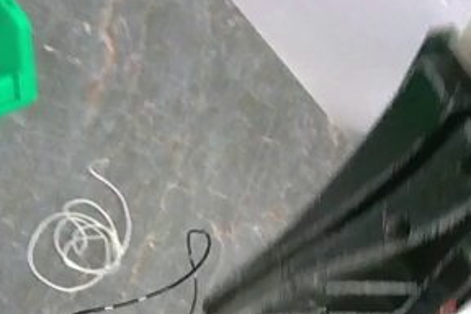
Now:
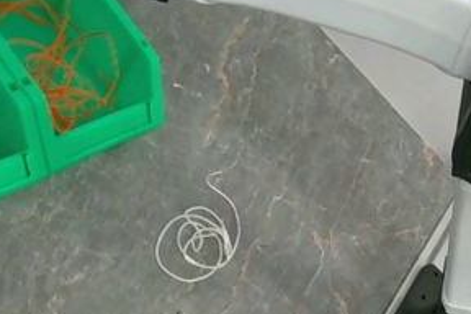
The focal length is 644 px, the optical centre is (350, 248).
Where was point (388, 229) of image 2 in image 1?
[292, 217]
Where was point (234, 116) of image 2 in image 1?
[120, 89]
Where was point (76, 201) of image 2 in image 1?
out of view
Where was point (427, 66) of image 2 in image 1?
[336, 36]
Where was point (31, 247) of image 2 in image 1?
out of view
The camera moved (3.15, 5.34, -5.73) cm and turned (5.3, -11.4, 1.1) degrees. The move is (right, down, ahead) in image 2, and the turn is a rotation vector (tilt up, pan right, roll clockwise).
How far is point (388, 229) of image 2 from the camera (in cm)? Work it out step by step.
In image 1: (292, 217)
Lens distortion: small
Without the rotation = (292, 217) rotated by (-5.3, 11.4, -1.1) degrees = (421, 277)
Disparity in y = 277 - 229 = 48 px
Pixels from centre = 277 - 248 = 29 px
Depth = (focal length * move down - pixels from centre * move ahead) / disparity = (644 * 5.34 - 29 * (-5.73)) / 48 = (3438.96 - (-166.17)) / 48 = 3605.13 / 48 = 75.1 cm
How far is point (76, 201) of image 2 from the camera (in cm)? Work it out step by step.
In image 1: out of view, so can't triangulate
Estimated depth ≈ 55.1 cm
